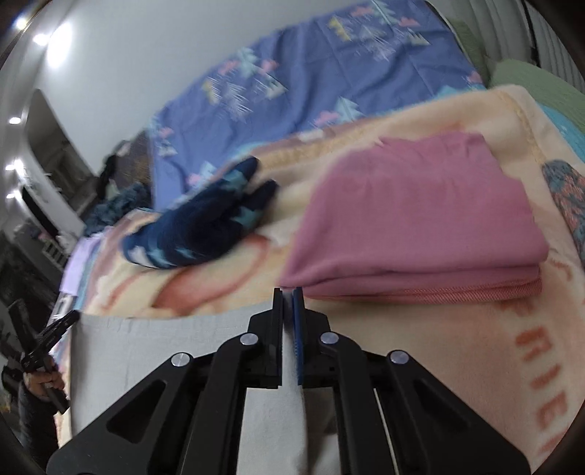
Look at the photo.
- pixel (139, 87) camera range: 832 mm
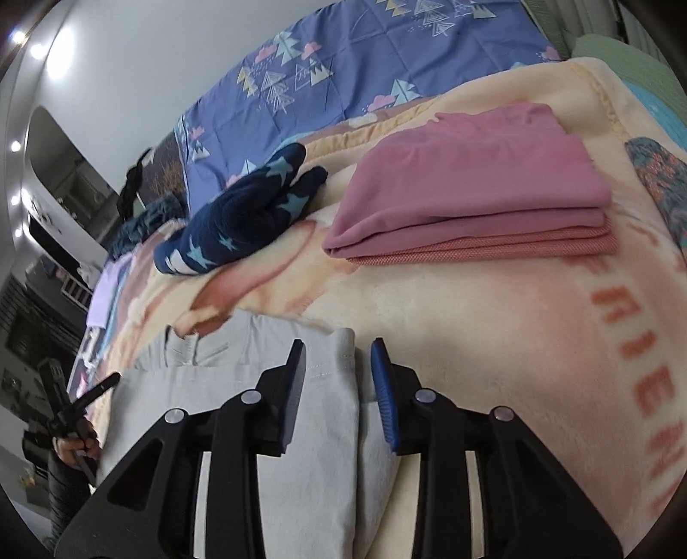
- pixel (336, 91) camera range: 680 mm
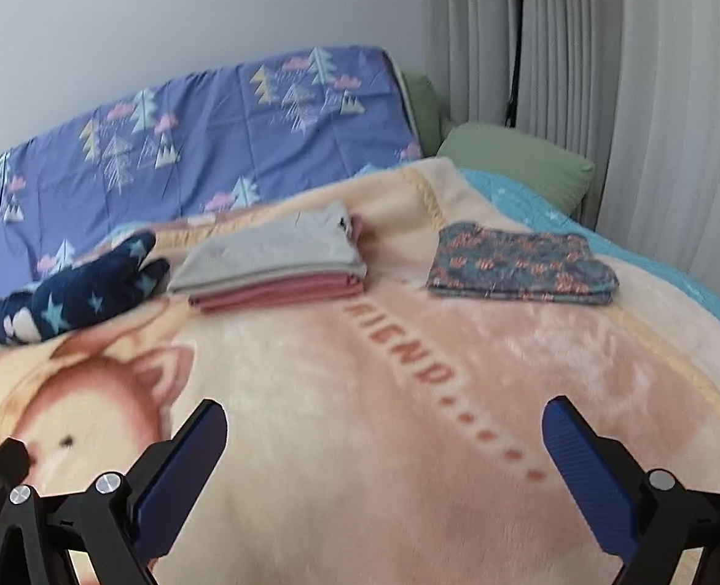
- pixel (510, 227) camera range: 638 mm
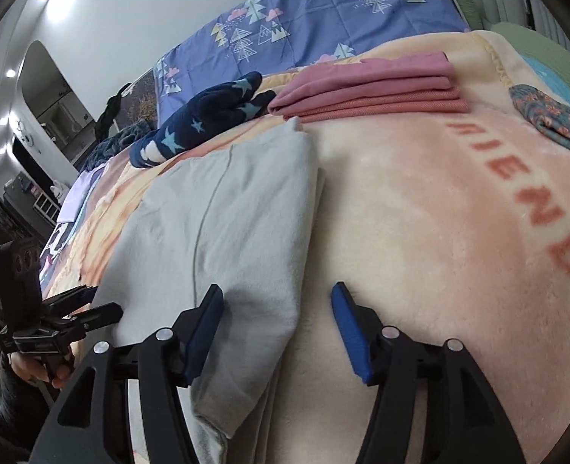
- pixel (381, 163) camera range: 141 mm
